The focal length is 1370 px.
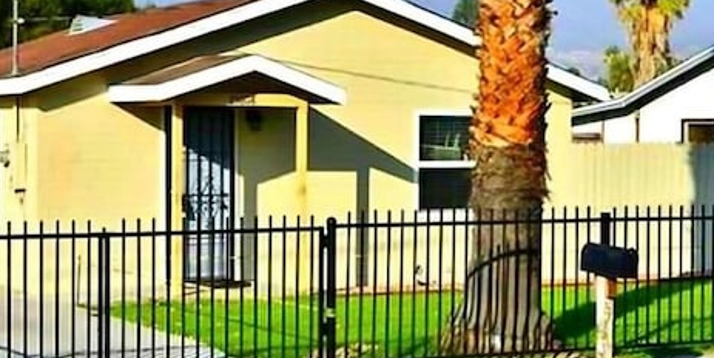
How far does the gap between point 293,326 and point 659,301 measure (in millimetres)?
4232

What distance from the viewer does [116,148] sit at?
15708 millimetres

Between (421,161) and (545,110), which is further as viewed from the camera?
(421,161)

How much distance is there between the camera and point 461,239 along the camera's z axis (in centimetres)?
1733

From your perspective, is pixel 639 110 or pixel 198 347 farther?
pixel 639 110

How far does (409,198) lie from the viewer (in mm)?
17371

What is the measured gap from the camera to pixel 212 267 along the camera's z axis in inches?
572

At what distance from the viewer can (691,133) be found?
24009 millimetres

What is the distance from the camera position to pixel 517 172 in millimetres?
11299

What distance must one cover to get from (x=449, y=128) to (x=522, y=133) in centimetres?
650

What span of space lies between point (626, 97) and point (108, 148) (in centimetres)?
1195

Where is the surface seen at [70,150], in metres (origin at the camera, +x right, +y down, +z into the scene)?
(-3.26, -0.32, 15.44)

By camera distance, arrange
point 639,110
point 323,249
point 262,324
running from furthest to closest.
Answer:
point 639,110 > point 262,324 > point 323,249

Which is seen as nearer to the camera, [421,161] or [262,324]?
[262,324]

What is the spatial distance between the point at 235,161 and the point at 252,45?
1.43m

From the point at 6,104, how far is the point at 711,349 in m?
8.60

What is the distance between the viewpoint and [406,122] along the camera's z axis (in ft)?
57.0

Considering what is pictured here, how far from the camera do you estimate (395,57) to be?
17.3 meters

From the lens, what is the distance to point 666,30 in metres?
39.3

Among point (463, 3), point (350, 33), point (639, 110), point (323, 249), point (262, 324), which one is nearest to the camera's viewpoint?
point (323, 249)

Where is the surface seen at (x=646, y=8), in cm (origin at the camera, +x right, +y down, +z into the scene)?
(828, -487, 3927)

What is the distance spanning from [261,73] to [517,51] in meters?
4.88

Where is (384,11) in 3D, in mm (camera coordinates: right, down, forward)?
(347, -2096, 17126)
